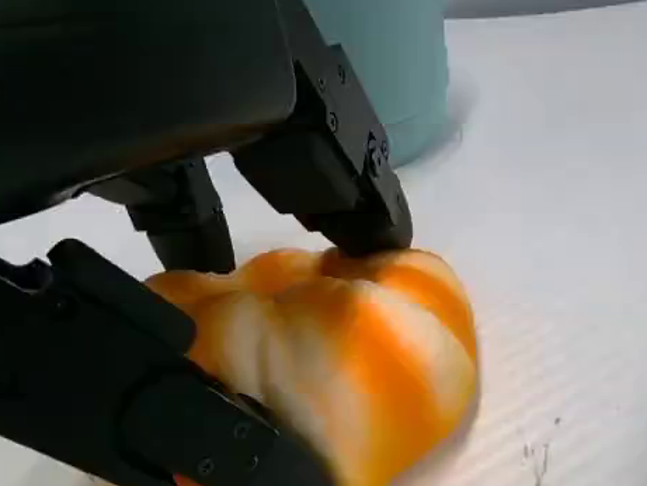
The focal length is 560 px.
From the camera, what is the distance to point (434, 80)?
24.3 centimetres

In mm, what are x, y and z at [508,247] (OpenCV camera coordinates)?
(63, 2, 192)

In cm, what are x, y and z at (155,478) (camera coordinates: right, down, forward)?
(-2.8, 3.9, 8.9)

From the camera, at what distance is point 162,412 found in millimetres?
88

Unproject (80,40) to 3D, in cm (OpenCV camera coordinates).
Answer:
(-2.7, -2.3, 6.2)

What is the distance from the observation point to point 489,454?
136mm

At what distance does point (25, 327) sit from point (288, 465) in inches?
2.11

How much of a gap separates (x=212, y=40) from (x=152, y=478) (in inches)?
2.71

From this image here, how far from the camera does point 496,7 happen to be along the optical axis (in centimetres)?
41.0

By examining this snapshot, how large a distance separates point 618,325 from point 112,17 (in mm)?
150

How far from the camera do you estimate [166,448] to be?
89 millimetres

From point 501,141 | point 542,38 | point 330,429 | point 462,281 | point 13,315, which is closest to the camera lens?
point 13,315

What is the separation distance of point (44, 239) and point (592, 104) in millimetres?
273

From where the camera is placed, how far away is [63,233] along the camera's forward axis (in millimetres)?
281

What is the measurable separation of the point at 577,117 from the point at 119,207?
22.5cm

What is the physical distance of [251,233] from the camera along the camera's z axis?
0.782ft

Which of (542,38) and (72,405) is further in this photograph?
(542,38)

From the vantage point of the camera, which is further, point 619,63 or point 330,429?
point 619,63

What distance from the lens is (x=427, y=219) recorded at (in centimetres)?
21.5

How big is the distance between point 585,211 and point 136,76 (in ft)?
0.571

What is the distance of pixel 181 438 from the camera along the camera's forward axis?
9.0 cm

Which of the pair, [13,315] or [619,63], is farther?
[619,63]

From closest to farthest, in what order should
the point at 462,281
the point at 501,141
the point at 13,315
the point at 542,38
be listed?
1. the point at 13,315
2. the point at 462,281
3. the point at 501,141
4. the point at 542,38
